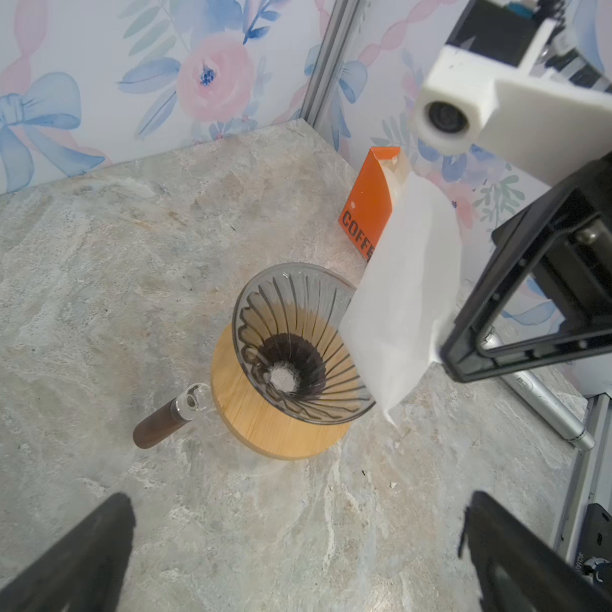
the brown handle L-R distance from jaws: 10 cm to the left.
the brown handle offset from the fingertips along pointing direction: 14 cm.
